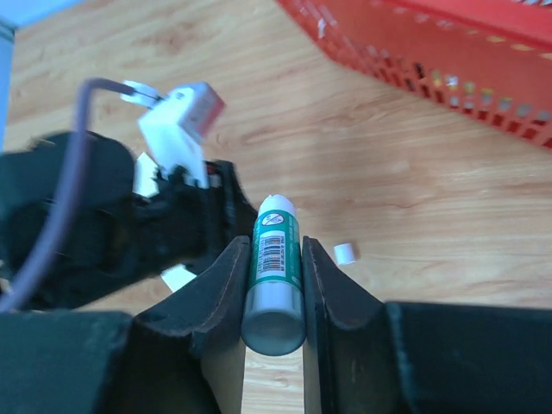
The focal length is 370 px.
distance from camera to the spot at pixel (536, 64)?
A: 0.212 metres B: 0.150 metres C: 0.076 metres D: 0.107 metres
A
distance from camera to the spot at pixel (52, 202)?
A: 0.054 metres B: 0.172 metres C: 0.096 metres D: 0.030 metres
B
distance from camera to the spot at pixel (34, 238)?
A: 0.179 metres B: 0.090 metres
A
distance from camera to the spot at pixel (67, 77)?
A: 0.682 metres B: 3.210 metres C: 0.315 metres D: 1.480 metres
A
